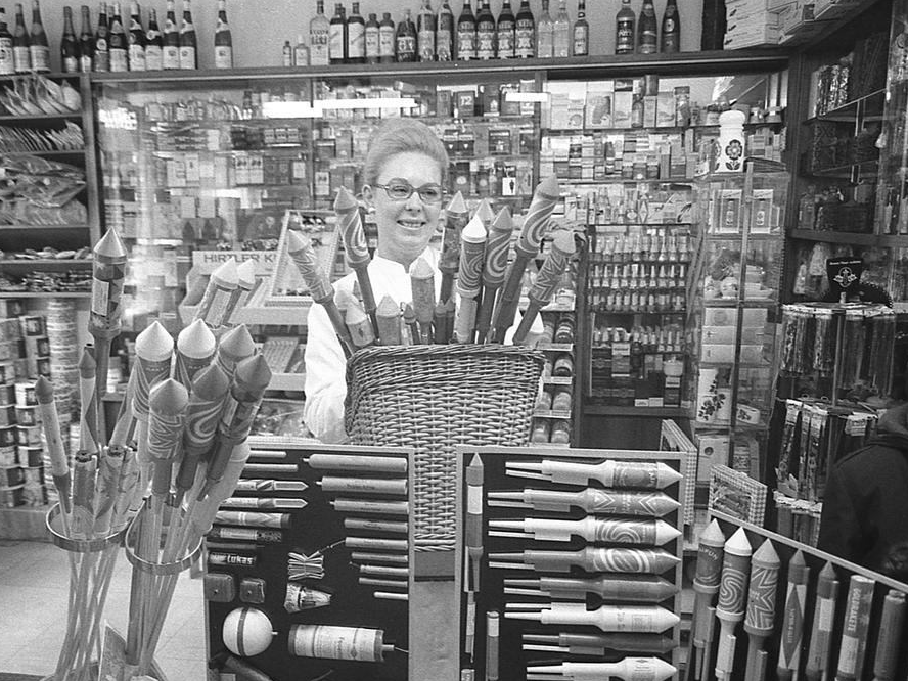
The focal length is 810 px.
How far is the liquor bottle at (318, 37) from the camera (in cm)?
472.7
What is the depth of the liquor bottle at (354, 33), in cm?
466.0
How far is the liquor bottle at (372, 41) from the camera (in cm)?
466.0
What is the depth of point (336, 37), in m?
4.69
